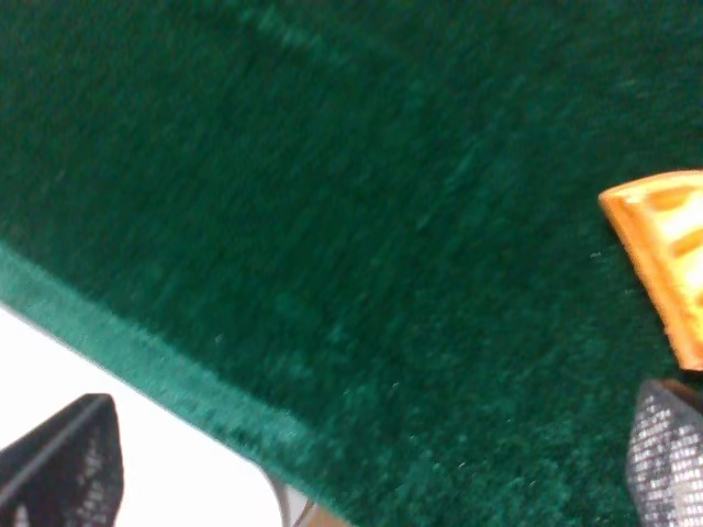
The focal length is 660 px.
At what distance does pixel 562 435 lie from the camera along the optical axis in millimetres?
299

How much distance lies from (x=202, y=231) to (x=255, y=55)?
87 mm

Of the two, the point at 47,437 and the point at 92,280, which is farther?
the point at 92,280

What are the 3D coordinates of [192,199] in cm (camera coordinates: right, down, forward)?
(-7.4, -3.2, 31.4)

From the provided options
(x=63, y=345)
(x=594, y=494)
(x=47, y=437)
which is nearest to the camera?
(x=47, y=437)

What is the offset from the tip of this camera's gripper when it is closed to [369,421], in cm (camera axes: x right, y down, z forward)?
(0.5, 4.0, 18.4)

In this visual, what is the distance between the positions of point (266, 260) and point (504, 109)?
0.13 metres

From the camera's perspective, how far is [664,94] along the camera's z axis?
0.30 meters

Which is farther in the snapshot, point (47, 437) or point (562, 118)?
point (562, 118)

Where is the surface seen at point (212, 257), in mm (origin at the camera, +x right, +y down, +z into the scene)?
(-64, -5, 312)

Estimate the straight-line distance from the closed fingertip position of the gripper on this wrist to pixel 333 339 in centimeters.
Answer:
18.8

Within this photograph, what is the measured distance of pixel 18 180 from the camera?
31.9 cm

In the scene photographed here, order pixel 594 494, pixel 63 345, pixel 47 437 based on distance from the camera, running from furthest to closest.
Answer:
pixel 63 345 → pixel 594 494 → pixel 47 437

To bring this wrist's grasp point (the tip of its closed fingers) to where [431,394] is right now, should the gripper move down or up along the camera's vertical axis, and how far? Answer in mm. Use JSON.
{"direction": "down", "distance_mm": 28}

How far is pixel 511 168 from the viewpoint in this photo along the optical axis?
1.007 feet

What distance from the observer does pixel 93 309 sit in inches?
12.43

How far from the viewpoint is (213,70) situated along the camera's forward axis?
1.039ft

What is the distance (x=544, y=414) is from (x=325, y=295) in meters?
0.11

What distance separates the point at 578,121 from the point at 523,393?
0.13m

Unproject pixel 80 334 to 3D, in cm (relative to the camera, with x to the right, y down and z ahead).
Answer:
(-12.7, 3.2, 31.7)

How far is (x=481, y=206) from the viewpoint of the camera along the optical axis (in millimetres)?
307

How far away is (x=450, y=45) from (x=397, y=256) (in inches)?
4.01

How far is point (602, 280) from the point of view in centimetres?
30.2

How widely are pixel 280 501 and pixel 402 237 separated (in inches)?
5.31

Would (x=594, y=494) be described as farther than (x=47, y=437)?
Yes

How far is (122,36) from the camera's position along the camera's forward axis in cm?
32.0

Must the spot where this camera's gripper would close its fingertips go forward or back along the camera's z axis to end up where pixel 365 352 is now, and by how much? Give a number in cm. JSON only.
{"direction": "forward", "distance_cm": 18.6}
